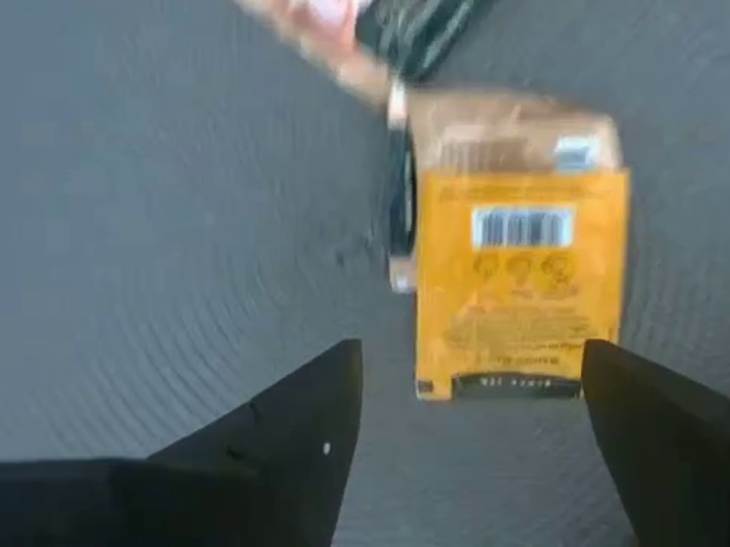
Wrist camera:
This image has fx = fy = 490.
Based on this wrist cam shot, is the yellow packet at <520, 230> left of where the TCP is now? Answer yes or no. no
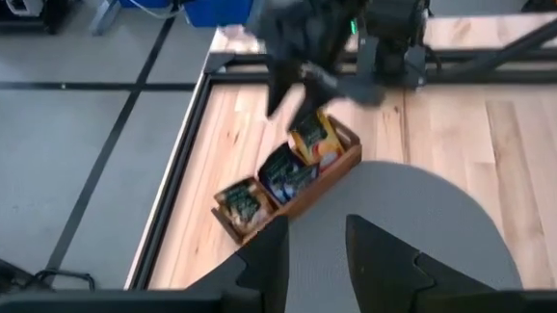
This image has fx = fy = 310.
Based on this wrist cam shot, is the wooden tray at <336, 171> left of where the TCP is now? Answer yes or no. no
